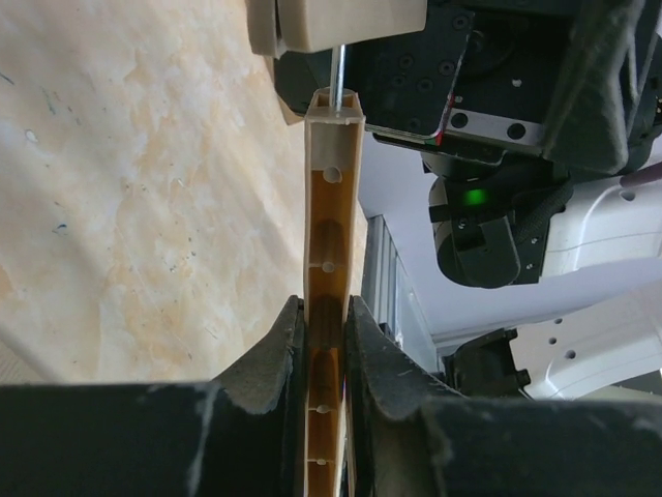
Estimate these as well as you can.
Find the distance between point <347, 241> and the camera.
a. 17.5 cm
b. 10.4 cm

b

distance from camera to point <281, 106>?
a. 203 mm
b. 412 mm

b

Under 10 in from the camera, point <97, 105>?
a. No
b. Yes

b

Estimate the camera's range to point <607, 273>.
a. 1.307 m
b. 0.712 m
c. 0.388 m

b

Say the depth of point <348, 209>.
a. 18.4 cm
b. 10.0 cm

b

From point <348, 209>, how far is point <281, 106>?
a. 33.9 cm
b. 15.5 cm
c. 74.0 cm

a

